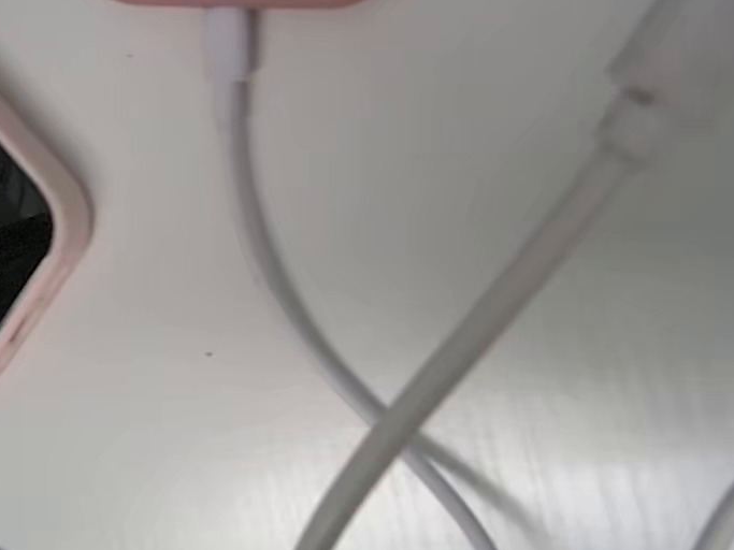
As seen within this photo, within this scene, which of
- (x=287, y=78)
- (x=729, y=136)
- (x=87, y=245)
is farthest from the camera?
(x=87, y=245)

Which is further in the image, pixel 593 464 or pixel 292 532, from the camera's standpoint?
pixel 292 532

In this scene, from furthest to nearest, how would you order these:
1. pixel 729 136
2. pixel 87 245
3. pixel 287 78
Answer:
pixel 87 245 → pixel 287 78 → pixel 729 136

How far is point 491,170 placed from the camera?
153 mm

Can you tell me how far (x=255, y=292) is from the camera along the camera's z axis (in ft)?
0.565

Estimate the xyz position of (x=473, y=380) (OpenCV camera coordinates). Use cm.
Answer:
(2.2, 2.1, 16.2)

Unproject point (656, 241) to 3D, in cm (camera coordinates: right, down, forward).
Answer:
(5.5, -0.7, 14.8)

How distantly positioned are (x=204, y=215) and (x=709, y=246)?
0.108 meters

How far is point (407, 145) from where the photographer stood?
0.516 feet

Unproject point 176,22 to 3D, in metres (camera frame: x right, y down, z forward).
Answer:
(-0.046, -0.056, 0.166)

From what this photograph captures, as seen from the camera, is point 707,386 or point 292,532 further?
point 292,532

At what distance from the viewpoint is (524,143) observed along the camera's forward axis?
15.1 cm

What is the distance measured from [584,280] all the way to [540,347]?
0.016 m

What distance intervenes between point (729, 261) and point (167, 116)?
124 millimetres

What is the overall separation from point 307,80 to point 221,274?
0.048m

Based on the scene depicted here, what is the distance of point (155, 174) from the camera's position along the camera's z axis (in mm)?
174

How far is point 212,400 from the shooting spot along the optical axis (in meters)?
0.181

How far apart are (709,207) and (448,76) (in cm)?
5.5

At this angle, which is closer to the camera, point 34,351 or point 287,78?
point 287,78

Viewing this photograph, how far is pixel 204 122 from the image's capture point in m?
0.168

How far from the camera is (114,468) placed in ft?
0.633

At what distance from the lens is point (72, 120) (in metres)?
0.178

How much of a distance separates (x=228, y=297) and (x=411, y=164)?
0.054 m
